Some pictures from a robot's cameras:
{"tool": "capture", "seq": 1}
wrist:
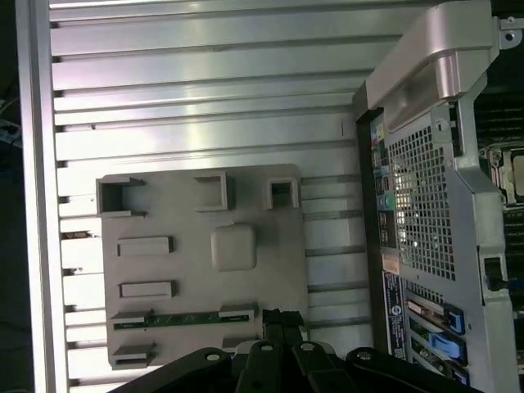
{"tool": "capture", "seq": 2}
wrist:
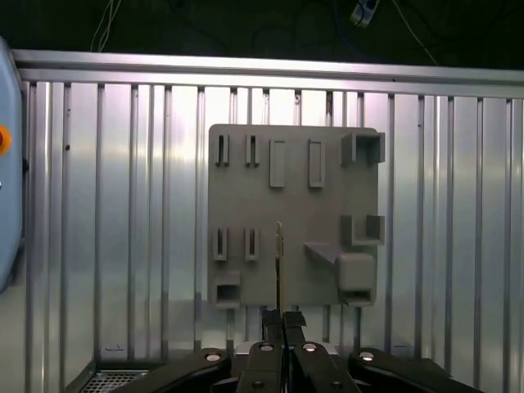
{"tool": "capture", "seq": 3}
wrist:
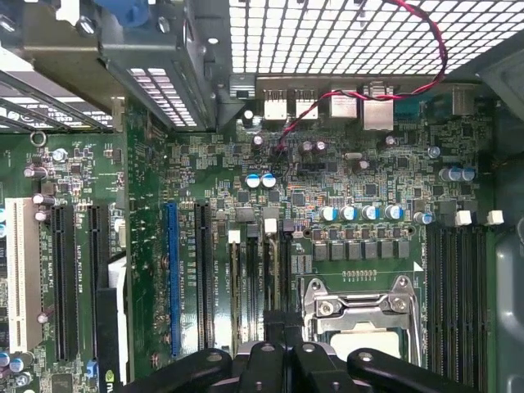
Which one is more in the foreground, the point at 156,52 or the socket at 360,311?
point at 156,52
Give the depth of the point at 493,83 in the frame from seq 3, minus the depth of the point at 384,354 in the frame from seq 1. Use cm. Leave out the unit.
4.9
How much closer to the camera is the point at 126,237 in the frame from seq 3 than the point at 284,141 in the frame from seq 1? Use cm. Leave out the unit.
23.8
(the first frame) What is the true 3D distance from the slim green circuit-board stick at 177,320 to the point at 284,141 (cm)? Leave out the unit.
22.3
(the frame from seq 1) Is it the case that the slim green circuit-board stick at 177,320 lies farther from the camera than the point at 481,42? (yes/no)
Yes
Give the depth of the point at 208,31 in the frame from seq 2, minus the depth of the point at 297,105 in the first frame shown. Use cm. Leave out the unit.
86.7
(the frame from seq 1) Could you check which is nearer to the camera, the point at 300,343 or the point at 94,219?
point at 300,343
